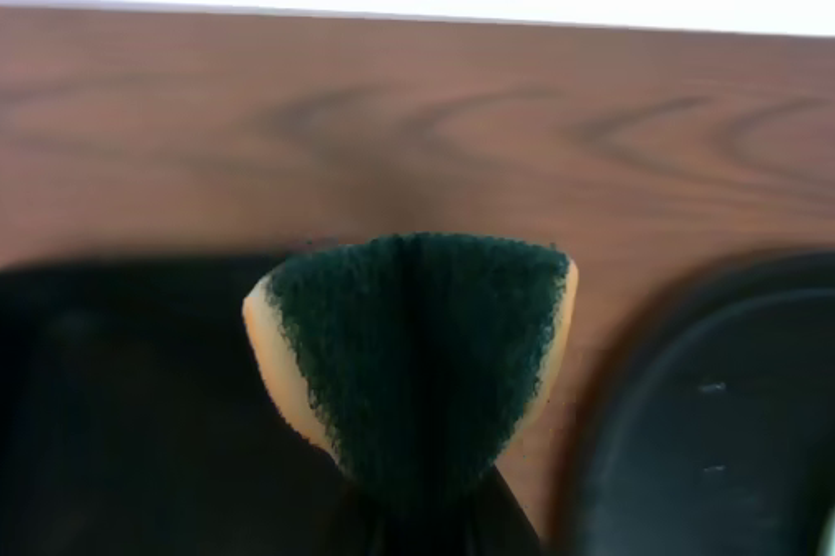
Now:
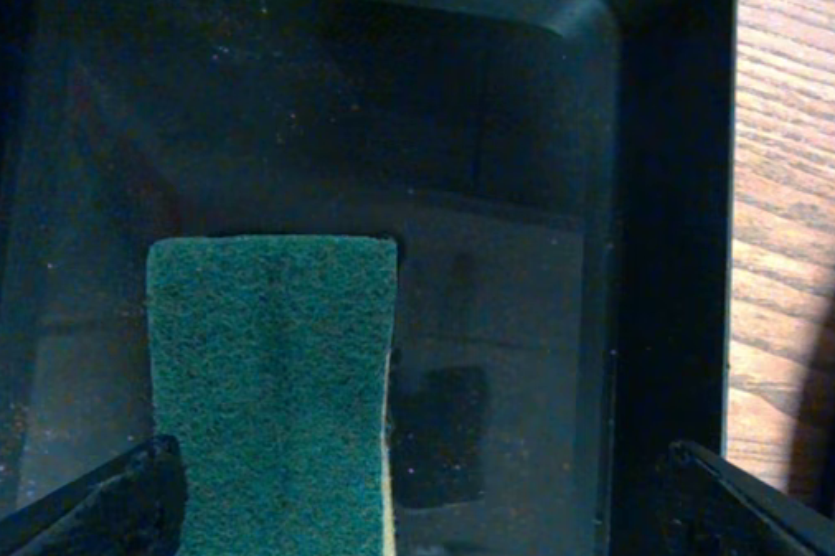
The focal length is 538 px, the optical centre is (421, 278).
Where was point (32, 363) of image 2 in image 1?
out of view
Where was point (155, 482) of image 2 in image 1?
on the gripper
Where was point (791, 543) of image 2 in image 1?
on the gripper
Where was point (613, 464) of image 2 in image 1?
out of view
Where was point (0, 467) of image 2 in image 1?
out of view
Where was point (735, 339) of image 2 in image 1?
hidden
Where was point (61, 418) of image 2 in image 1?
out of view
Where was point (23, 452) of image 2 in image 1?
out of view
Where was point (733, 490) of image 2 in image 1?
on the gripper
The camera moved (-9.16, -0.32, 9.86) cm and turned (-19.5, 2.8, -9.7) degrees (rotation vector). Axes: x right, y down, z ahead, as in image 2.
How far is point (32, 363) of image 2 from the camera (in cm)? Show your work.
In image 1: out of view, so can't triangulate
Depth ~ 13.8 cm
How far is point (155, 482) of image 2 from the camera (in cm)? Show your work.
In image 1: it moves with the camera, so can't triangulate
Depth ~ 8.3 cm
